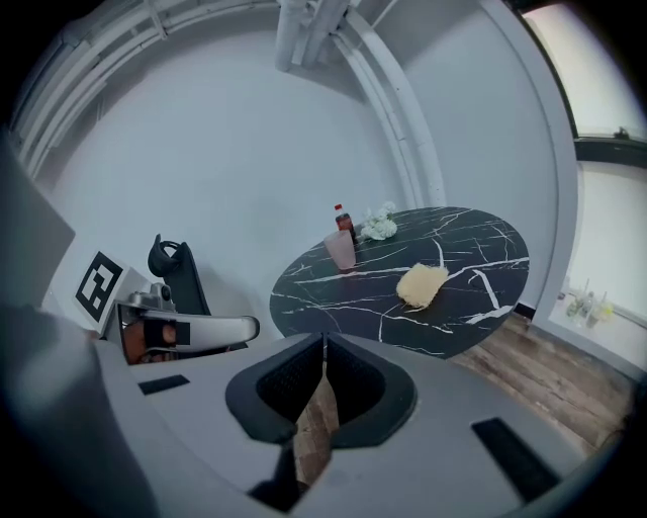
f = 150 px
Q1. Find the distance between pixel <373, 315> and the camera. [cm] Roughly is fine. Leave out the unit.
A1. 24

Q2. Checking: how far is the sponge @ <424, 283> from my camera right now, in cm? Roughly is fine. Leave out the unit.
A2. 22

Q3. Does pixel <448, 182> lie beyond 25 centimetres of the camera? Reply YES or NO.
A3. YES.

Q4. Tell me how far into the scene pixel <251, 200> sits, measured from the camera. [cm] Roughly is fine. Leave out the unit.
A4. 83

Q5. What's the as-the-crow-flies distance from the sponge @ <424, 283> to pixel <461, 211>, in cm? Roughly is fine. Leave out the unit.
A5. 48

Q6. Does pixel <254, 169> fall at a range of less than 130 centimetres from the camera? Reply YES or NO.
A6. YES.

